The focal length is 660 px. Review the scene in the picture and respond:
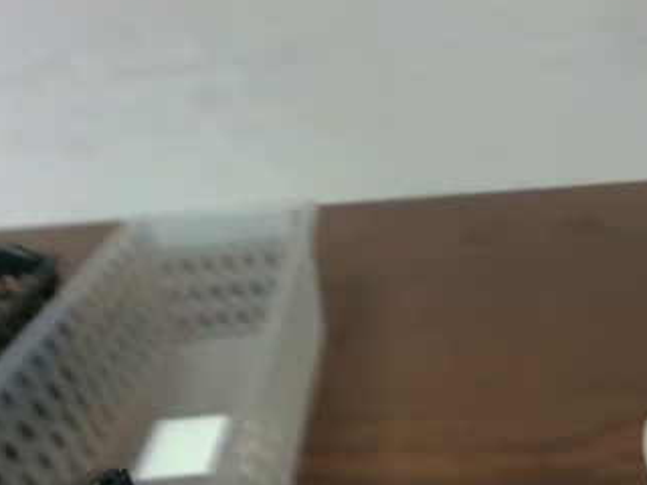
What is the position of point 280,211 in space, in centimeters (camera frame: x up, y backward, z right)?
(1.8, -40.6, -2.4)

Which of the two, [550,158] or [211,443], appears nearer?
[211,443]

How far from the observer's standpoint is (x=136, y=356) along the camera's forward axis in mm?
430

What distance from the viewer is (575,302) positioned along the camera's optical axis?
1.381 feet

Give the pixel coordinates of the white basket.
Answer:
(249,475)

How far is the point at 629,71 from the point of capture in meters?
0.524

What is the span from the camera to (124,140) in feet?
2.142

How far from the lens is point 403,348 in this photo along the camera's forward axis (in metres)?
0.412

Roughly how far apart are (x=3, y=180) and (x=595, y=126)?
1.857 ft

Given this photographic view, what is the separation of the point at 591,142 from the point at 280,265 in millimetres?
316

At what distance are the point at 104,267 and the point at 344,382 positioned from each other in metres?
0.154

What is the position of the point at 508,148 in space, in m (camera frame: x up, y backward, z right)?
(0.085, -0.575, 0.166)

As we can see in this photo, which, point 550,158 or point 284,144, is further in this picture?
point 284,144

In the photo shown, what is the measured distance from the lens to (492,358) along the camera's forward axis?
1.265ft

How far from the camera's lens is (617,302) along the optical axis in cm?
41.2

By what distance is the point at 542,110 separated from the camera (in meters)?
0.553

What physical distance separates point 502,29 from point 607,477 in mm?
375

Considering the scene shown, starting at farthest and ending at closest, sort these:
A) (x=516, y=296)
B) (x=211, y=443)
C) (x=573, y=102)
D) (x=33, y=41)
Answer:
(x=33, y=41)
(x=573, y=102)
(x=516, y=296)
(x=211, y=443)
